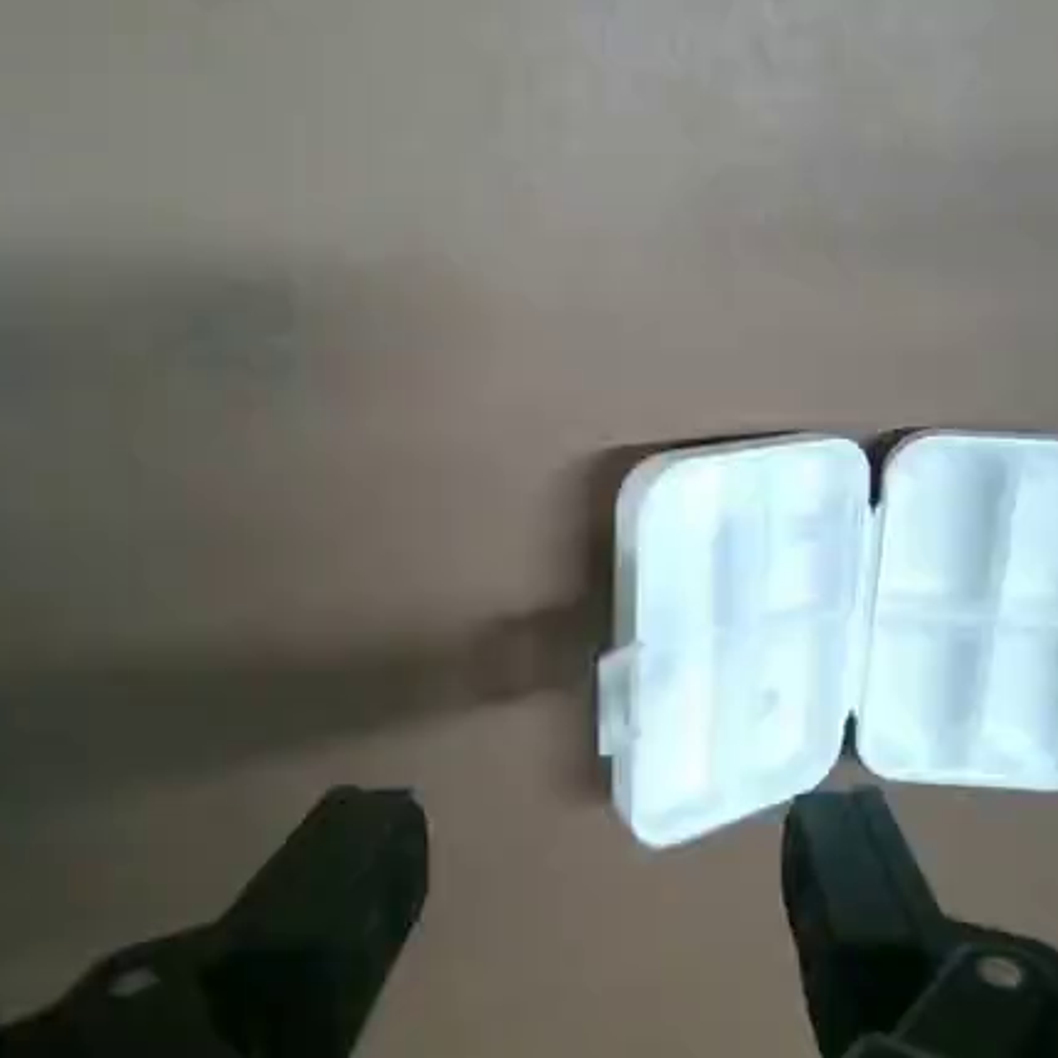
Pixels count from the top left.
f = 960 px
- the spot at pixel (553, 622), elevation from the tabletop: 0.0 cm
